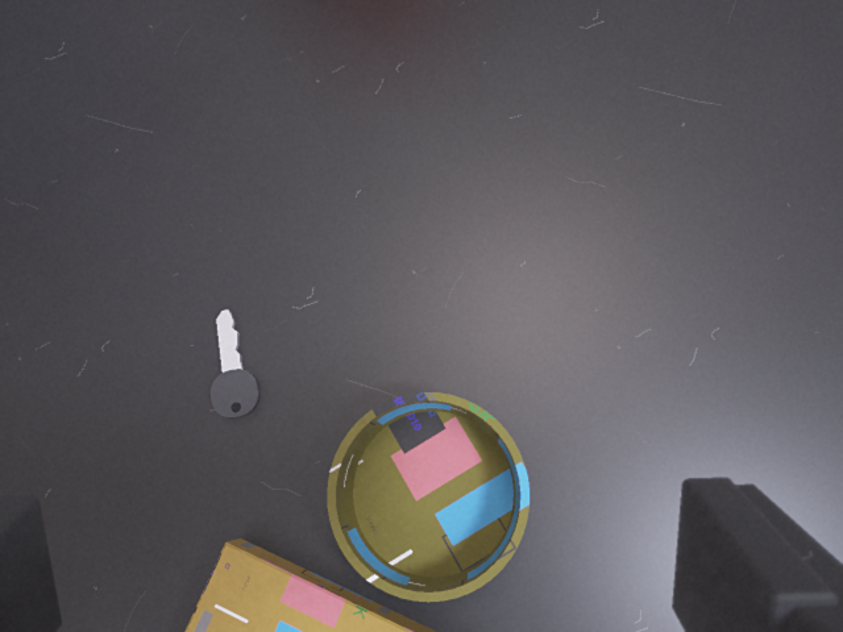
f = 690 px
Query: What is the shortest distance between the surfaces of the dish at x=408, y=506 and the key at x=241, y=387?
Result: 1.7in
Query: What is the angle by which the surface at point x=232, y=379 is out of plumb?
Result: 90 deg
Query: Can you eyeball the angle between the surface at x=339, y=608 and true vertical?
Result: 89 deg
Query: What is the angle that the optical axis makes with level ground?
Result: 76 deg
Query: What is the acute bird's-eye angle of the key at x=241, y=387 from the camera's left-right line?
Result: 80 deg
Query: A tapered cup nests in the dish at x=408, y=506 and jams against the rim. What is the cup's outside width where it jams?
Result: 2.4in
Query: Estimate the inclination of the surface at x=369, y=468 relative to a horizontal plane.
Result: 0 deg
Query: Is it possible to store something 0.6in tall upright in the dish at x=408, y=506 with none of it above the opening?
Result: yep
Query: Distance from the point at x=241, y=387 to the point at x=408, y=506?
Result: 3.1in
